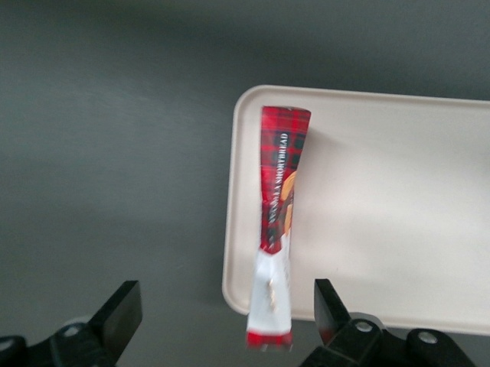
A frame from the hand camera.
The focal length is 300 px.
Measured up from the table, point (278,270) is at 10.5 centimeters.
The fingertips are 18.9 centimeters off the table.
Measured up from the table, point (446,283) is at 0.0 centimeters.
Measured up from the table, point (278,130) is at 10.3 centimeters.
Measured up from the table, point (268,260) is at 10.7 centimeters.
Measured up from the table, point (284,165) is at 10.6 centimeters.
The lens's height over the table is 34.6 centimeters.
